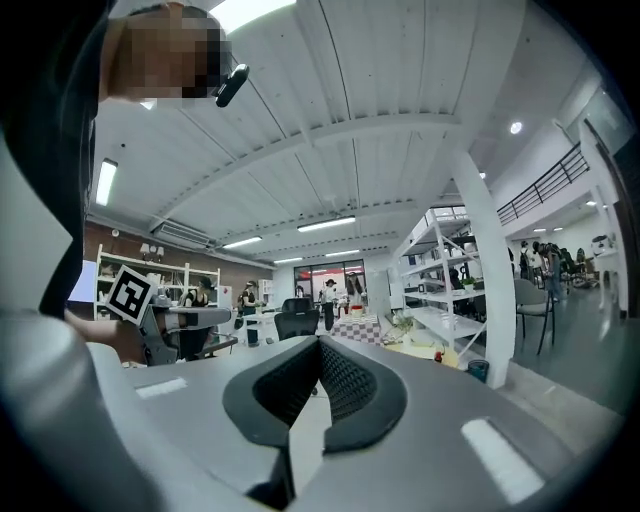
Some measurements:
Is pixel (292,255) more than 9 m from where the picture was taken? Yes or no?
No
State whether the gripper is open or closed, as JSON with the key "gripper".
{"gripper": "open"}
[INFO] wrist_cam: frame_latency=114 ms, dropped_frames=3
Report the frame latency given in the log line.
114 ms
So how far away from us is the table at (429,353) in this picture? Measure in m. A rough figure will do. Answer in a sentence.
Its depth is about 0.7 m.
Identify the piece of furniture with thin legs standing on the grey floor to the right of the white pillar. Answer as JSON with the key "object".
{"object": "chair"}
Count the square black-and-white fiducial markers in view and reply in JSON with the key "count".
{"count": 1}
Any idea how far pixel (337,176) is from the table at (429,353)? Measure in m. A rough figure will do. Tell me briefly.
Looks like 2.4 m.
